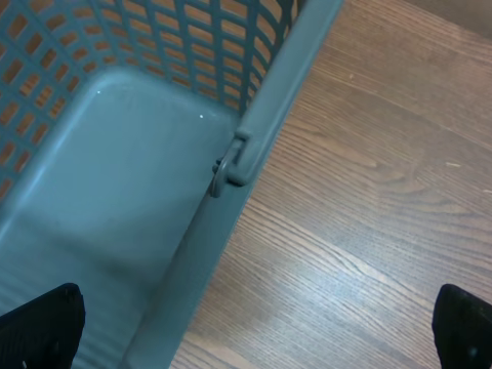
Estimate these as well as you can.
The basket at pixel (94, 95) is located four hundred eight millimetres from the end effector's fingertips.
